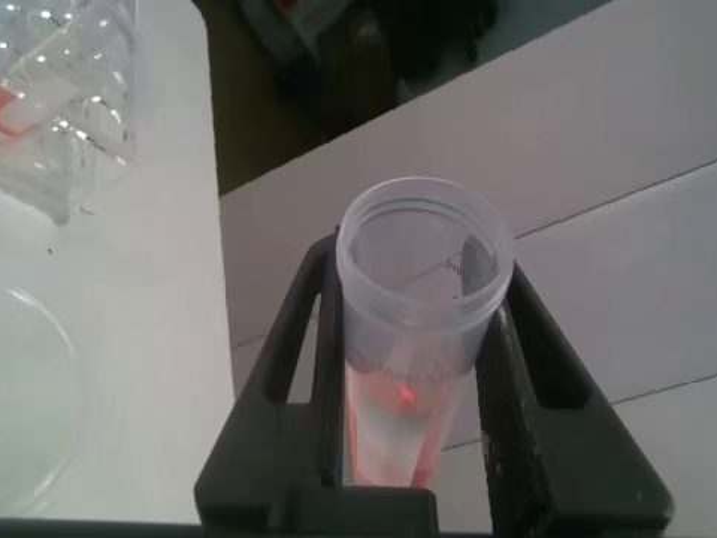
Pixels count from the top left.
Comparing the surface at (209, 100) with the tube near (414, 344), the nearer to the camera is the tube near (414, 344).
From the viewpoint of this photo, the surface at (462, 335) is 96 mm away.
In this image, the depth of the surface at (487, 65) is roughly 1124 mm.
